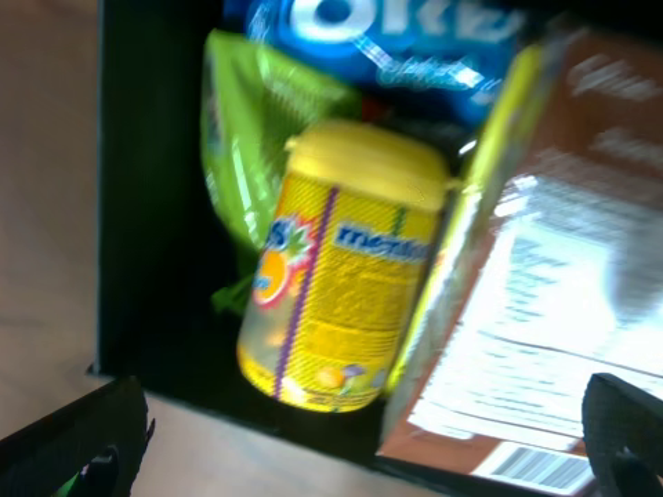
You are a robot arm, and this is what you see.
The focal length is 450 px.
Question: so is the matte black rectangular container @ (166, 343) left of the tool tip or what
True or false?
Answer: True.

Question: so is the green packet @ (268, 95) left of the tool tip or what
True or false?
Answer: True.

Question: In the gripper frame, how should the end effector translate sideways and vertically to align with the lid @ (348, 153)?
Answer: 0.3 cm left, 4.0 cm up.

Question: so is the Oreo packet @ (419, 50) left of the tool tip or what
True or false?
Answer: False.

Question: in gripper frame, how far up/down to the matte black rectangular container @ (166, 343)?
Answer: 4.7 cm down.

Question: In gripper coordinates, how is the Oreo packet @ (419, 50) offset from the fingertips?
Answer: 1.9 cm right, 6.9 cm up, 8.6 cm forward.

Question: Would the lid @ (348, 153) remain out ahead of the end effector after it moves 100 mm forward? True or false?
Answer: False.

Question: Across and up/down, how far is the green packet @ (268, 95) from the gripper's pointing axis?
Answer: 3.3 cm left, 5.4 cm up.

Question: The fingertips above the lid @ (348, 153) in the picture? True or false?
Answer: False.

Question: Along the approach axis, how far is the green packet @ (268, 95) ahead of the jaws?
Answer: 9.7 cm.

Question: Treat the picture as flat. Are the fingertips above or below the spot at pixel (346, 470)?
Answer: Above.

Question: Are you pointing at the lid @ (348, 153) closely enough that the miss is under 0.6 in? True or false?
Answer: False.

